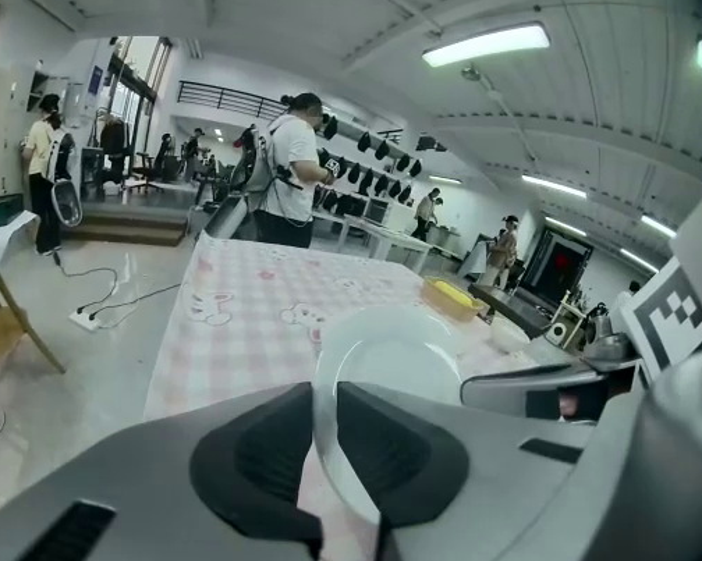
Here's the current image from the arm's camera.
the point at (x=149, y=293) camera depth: 45 inches
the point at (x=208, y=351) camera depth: 7 inches
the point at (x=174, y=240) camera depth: 73 inches
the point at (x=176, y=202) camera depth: 108 inches
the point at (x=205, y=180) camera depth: 103 inches
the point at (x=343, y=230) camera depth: 95 inches
